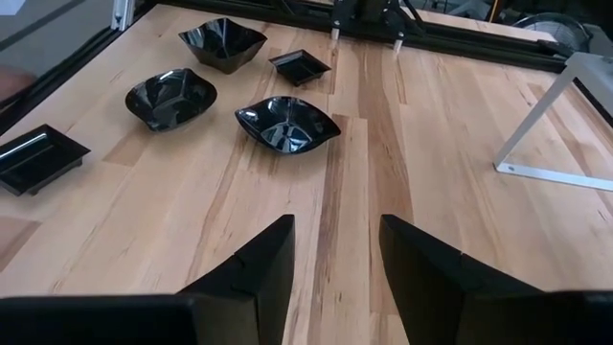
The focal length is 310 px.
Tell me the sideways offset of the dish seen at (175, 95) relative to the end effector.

6.6in to the left

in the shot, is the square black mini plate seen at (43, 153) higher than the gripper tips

yes

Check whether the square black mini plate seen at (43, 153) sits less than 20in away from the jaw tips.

yes

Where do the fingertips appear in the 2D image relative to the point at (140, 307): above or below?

above

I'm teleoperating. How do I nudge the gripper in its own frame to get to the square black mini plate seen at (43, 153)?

10.0in to the left, 1.0in down, 6.7in forward

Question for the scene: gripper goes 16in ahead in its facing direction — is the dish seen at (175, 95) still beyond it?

no

